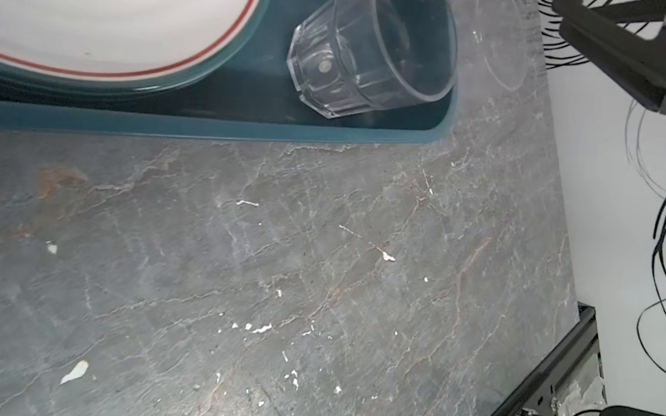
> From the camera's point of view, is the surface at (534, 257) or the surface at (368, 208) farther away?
The surface at (534, 257).
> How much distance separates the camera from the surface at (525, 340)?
About 49.9 centimeters.
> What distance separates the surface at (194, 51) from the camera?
About 20.3 centimeters.
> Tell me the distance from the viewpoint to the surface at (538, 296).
About 53.0 centimeters.
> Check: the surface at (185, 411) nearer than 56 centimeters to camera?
Yep.
